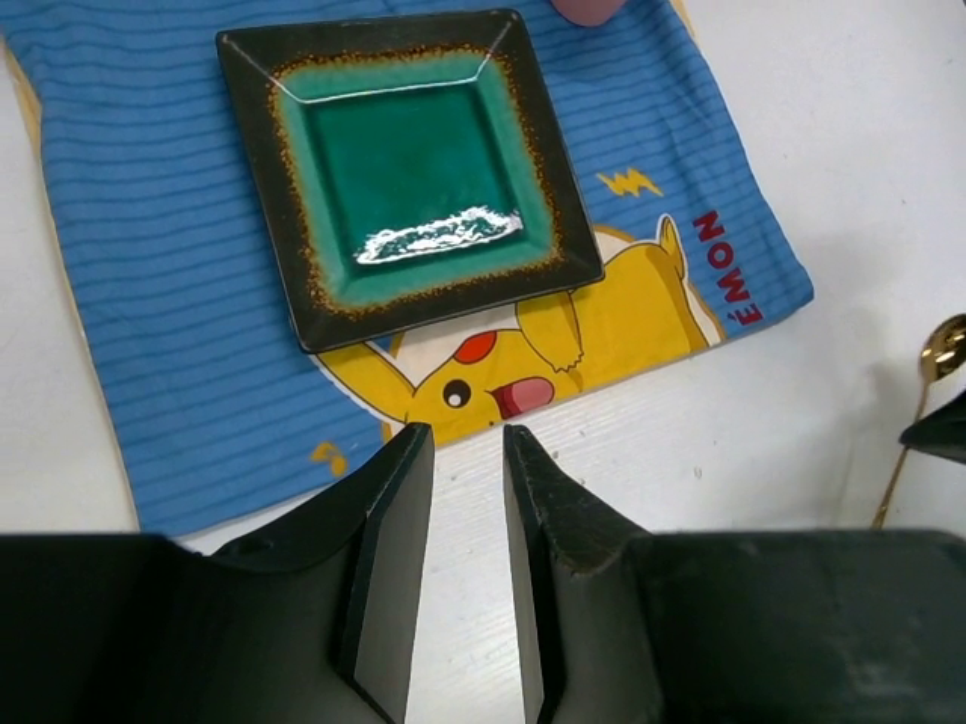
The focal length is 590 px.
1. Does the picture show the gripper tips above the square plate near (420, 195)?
Nope.
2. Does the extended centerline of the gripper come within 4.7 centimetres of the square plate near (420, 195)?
nope
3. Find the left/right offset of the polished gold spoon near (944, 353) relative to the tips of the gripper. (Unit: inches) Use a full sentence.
To line the gripper up with the polished gold spoon near (944, 353), it needs to move 13.5 inches to the right.
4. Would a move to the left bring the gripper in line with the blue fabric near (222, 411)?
yep
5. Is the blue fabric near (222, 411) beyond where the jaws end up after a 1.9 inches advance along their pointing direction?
yep
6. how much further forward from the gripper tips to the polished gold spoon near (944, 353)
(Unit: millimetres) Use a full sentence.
Along the tool axis, the polished gold spoon near (944, 353) sits beyond the tool tip by 198 millimetres.
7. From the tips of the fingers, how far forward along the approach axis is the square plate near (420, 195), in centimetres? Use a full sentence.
The approach depth from the fingertips to the square plate near (420, 195) is about 25.3 centimetres.
